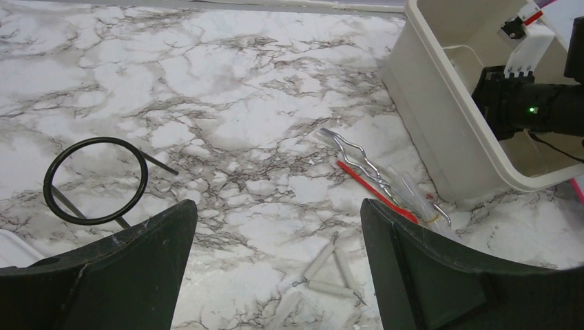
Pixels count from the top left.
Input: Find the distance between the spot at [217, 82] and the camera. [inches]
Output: 18 inches
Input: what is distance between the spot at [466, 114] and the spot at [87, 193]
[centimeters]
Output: 46 centimeters
